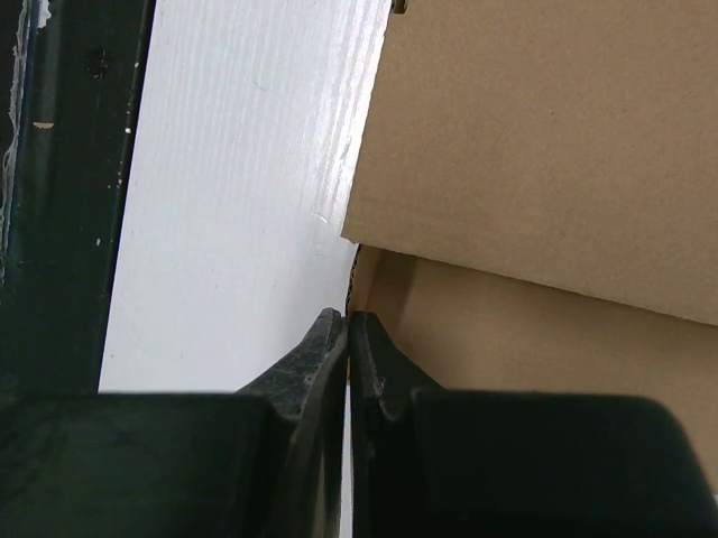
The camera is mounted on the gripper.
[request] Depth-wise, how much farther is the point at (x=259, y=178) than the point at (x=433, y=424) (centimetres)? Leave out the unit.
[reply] 16
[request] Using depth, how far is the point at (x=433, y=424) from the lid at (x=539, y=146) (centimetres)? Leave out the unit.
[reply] 11
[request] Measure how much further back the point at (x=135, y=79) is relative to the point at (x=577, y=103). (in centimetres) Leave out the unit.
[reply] 9
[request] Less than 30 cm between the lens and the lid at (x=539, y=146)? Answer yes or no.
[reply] Yes
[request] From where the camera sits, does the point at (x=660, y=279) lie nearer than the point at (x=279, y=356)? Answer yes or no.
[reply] Yes
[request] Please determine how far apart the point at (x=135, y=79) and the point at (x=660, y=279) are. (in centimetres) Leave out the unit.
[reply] 22
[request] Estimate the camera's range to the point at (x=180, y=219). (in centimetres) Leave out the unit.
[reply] 21
